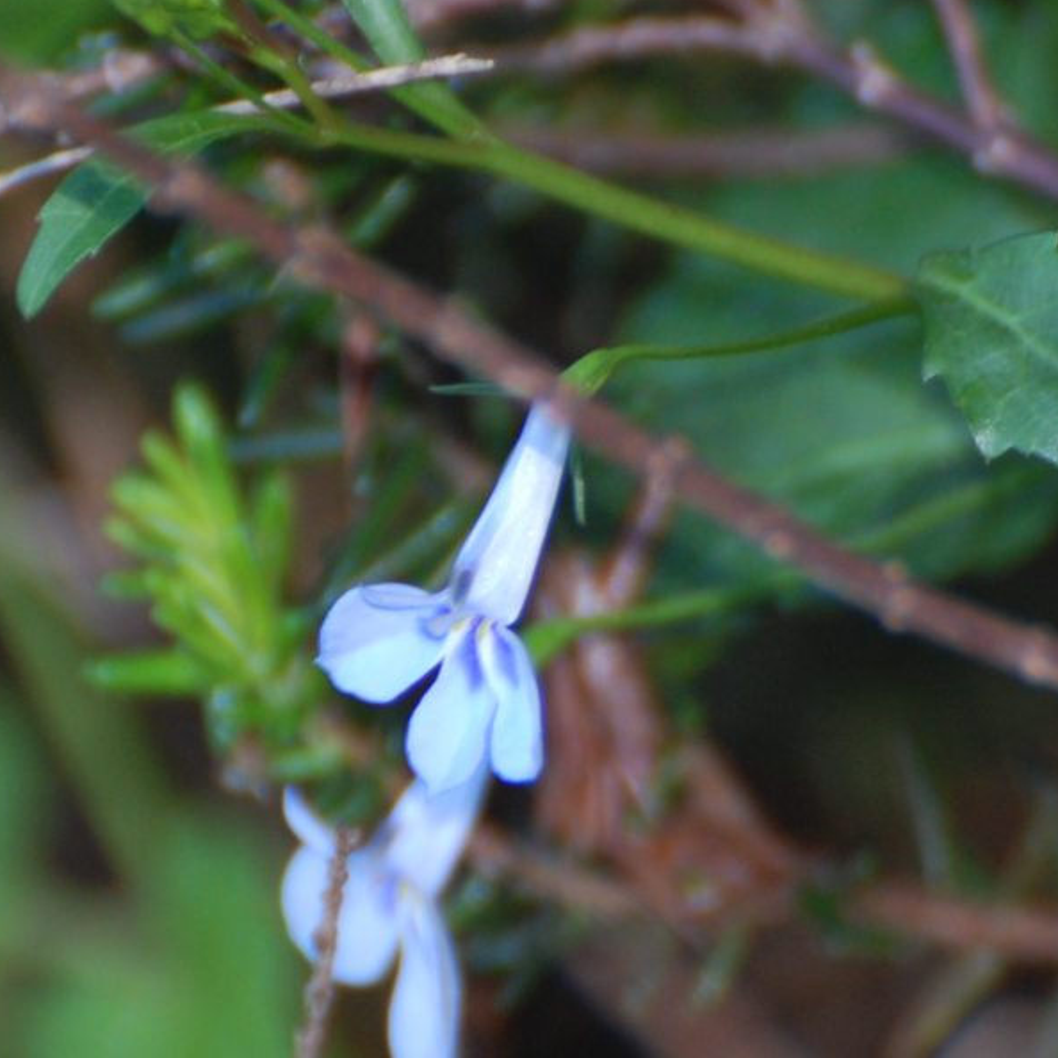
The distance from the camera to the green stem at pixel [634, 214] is 8.9 centimeters.
